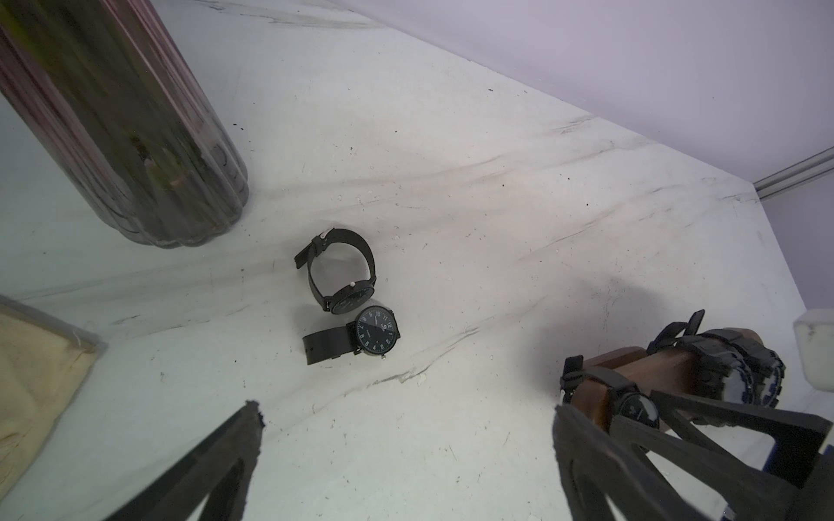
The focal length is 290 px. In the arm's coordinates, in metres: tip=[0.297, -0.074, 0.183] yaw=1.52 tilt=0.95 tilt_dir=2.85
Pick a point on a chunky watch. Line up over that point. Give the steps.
Chunky watch: pixel (630, 404)
Spot straight below the gripper: (345, 413)
Error right in the image ≈ 0.192 m
Error up in the image ≈ 0.005 m
Image right, in the arm's axes = (cos(yaw), sin(yaw)) = (cos(1.52), sin(1.52)) = (0.051, 0.999)
Image up, in the arm's axes = (-sin(yaw), cos(yaw)) = (-0.999, 0.051)
Move = error right × image right + error up × image up = 0.192 × (0.051, 0.999) + 0.005 × (-0.999, 0.051) = (0.005, 0.192) m
Goal = tip + move = (0.297, -0.074) + (0.005, 0.192) = (0.302, 0.118) m
Length of the move = √(0.005² + 0.192²) = 0.192 m
Lined up to begin with (within 0.02 m)? 0.192 ≥ 0.02, so no
